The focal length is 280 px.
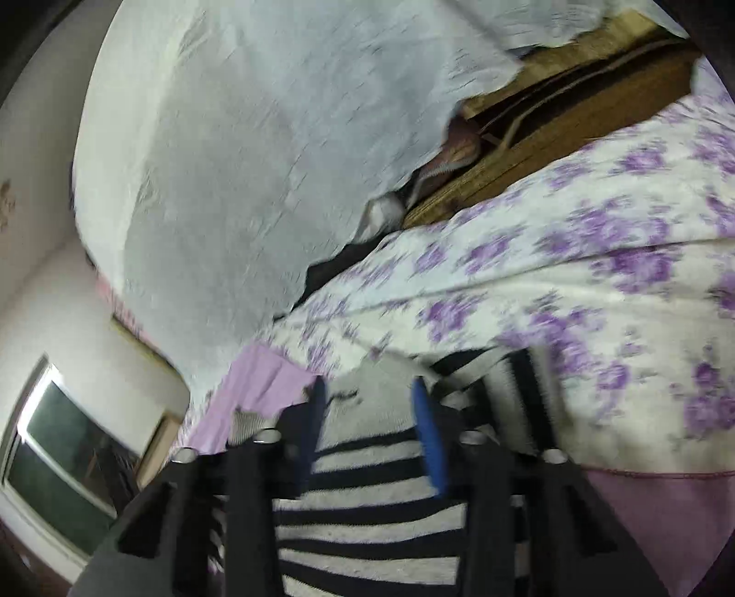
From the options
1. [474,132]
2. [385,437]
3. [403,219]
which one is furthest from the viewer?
[403,219]

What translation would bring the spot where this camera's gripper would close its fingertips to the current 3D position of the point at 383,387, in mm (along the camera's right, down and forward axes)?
(10, 24, 89)

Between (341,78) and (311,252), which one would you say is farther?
(311,252)

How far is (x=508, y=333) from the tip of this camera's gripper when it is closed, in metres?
0.09

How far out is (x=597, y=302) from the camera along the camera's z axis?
12.0 cm

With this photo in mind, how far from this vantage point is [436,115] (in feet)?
1.01

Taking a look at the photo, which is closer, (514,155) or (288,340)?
(514,155)

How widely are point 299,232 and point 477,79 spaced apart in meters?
0.43

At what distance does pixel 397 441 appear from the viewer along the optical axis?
17.2cm

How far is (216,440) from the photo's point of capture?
482mm

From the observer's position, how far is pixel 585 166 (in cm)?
15.4

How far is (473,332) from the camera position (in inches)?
7.34

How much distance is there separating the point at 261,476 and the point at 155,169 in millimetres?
780

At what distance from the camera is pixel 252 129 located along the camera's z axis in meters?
0.40

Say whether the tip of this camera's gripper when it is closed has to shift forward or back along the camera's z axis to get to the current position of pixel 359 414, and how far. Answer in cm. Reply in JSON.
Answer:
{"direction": "forward", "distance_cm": 9.2}

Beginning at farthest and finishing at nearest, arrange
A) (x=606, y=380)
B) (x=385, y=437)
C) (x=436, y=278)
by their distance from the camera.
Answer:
(x=436, y=278) → (x=385, y=437) → (x=606, y=380)

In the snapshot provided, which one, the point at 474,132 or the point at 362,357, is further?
the point at 474,132

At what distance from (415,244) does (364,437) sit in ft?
0.70

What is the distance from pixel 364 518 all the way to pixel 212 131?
64.7 centimetres

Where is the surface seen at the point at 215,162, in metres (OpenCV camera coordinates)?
(-0.323, -0.312, 0.469)

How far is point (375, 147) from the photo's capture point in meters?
0.37

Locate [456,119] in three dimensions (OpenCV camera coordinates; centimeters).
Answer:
(12.2, -26.9, 31.6)

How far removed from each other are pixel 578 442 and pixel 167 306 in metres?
1.09

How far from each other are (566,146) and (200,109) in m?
0.64

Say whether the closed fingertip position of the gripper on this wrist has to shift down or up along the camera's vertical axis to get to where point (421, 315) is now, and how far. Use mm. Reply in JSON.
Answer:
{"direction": "up", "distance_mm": 33}

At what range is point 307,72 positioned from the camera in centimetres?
30.1

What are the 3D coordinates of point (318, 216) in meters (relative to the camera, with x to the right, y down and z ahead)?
(-0.097, -0.181, 0.511)
